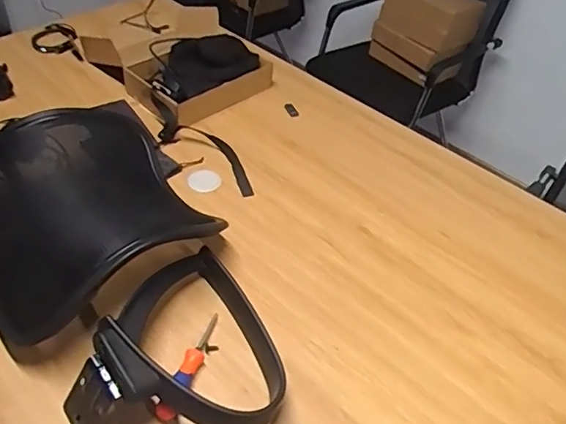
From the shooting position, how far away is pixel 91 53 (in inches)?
53.21

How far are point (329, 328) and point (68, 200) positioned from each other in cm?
55.1

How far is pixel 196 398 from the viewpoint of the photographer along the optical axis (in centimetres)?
68.7

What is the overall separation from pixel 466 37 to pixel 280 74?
3.371 feet

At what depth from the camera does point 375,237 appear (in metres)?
1.015

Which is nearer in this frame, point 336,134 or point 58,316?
point 58,316

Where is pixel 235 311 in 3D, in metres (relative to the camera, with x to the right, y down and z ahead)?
(-0.078, 0.163, 0.855)

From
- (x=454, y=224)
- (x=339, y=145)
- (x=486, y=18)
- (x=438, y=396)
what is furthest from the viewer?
(x=486, y=18)

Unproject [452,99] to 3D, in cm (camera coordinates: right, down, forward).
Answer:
(70.9, -47.1, 219.6)

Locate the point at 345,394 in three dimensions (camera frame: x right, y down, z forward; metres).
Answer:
(0.094, 0.276, 0.788)

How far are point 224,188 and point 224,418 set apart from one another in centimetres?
51.2

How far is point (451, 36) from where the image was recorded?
77.79 inches

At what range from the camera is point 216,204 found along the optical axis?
1.056 metres

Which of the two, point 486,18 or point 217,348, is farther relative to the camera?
point 486,18

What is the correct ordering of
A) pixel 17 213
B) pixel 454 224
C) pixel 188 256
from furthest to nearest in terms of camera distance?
pixel 454 224
pixel 17 213
pixel 188 256

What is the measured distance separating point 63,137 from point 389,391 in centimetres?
81.7

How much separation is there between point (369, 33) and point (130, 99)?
1325mm

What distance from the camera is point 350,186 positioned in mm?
1115

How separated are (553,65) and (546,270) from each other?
4.923ft

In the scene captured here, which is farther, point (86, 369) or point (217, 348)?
point (217, 348)

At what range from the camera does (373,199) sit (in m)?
1.104

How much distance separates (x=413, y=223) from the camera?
109.3cm

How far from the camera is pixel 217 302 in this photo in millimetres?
861
